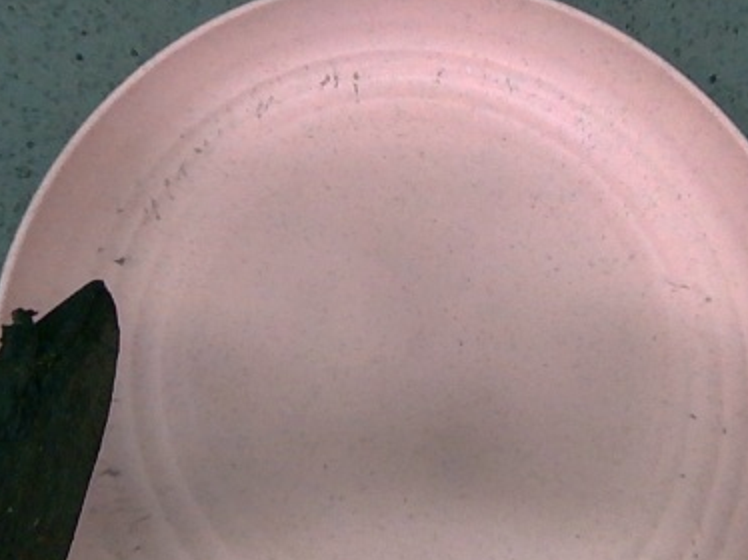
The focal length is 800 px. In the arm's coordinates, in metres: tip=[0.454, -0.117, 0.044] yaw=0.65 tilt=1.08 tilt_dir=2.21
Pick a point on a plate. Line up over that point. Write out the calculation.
Plate: at (447, 265)
Going straight down, the gripper lands at: (380, 494)
Gap right in the picture ~ 0.019 m
Gap up in the picture ~ 0.065 m
Picture right, in the arm's axes = (cos(yaw), sin(yaw)) = (cos(0.65), sin(0.65)) = (0.796, 0.605)
Picture up, in the arm's axes = (-sin(yaw), cos(yaw)) = (-0.605, 0.796)
Move = gap right * picture right + gap up * picture up = 0.019 * (0.796, 0.605) + 0.065 * (-0.605, 0.796) = (-0.024, 0.063) m
Target = tip + move = (0.454, -0.117) + (-0.024, 0.063) = (0.430, -0.054) m
Length of the move = sqrt((-0.024)**2 + 0.063**2) = 0.067 m
Lined up to begin with (within 0.02 m)? 0.067 >= 0.02, so no
